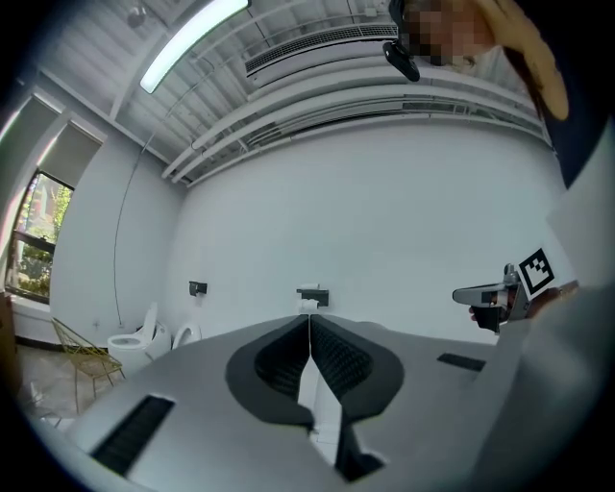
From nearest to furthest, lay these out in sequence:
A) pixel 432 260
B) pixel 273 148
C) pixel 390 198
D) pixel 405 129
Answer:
pixel 432 260
pixel 390 198
pixel 405 129
pixel 273 148

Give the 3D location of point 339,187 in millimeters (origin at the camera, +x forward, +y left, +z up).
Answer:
(1001, -221, 422)

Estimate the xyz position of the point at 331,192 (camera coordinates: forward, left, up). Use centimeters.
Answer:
(101.1, -15.8, 38.7)

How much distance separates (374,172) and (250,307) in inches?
52.75

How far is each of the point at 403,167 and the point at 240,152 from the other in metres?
1.69

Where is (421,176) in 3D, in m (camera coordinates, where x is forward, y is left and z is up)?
(0.827, -0.800, 0.498)

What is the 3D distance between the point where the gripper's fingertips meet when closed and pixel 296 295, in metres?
0.82

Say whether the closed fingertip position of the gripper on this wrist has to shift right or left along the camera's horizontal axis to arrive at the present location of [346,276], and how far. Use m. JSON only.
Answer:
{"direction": "right", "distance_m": 0.209}

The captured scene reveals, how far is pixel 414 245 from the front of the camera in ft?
2.43

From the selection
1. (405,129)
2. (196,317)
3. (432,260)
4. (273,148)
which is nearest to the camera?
(432,260)

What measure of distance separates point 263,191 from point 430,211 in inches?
51.26

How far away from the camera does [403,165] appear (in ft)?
2.92

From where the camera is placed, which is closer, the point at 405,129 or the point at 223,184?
the point at 405,129

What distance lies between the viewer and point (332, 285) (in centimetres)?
83.5

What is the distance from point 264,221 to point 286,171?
0.51 meters

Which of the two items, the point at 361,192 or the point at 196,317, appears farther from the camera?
the point at 196,317

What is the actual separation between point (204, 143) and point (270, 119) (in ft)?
2.67

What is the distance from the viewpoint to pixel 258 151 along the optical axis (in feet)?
4.43

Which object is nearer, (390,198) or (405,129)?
(390,198)

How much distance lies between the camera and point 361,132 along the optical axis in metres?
1.10

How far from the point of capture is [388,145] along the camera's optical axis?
97.3 centimetres

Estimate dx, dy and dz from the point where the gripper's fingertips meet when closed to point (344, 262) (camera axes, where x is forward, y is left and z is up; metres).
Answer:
(0.738, -0.203, -0.048)

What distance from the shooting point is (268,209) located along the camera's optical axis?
115.6 centimetres

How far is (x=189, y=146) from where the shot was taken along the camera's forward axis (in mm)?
1162

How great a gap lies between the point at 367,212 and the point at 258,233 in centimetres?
81.6

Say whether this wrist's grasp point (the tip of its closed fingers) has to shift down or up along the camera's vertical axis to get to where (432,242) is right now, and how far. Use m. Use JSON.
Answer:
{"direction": "up", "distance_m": 0.072}

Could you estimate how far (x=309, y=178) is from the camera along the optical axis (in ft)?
3.64
